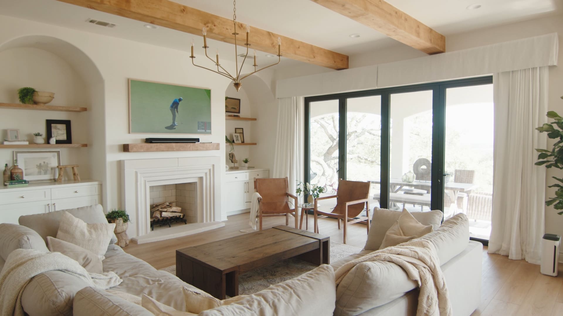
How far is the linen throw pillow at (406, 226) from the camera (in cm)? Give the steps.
Edge pixels: (379, 247), (433, 228)
Physical size ≈ 42.4 cm
Apparent size = √((433 - 379)² + (247 - 228)²) = 57 px
Focal length ≈ 360 px
Distance from the camera = focal length × physical size / apparent size = 360 × 42.4 / 57 = 267.8 cm
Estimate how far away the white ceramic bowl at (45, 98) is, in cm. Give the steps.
Edge pixels: (33, 96), (54, 98)
Physical size ≈ 26.5 cm
Apparent size = √((54 - 33)² + (98 - 96)²) = 21 px
Distance from the camera = focal length × physical size / apparent size = 360 × 26.5 / 21 = 454.3 cm
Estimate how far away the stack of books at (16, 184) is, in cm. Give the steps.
Edge pixels: (4, 184), (28, 183)
Physical size ≈ 28.9 cm
Apparent size = √((28 - 4)² + (184 - 183)²) = 24 px
Distance from the camera = focal length × physical size / apparent size = 360 × 28.9 / 24 = 433.5 cm
